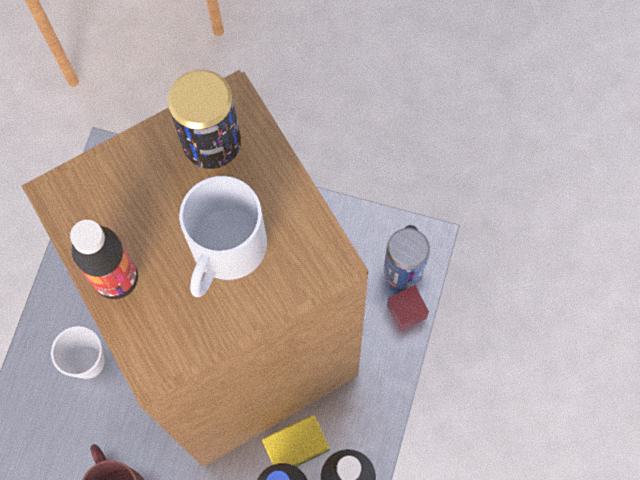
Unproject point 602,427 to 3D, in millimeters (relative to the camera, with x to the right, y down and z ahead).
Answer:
(629, 417, 2505)

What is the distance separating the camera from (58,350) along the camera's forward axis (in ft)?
5.65

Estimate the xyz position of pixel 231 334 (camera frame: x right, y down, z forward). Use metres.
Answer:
(-0.094, 0.100, 1.195)

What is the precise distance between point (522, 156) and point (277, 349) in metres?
1.54

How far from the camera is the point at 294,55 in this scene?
279.2 cm

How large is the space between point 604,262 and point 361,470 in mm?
1306

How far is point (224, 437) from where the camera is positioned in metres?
1.60

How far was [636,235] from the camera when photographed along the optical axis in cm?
263.9

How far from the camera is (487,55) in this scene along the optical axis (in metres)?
2.79

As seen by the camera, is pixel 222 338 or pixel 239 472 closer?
pixel 222 338

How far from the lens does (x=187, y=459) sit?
5.678ft

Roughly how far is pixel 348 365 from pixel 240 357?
1.417 ft

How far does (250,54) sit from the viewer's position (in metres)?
2.79

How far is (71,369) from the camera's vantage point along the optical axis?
1.76 metres

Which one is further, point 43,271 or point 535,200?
point 535,200

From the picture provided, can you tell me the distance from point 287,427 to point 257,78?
4.150 feet

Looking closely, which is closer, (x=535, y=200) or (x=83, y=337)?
(x=83, y=337)
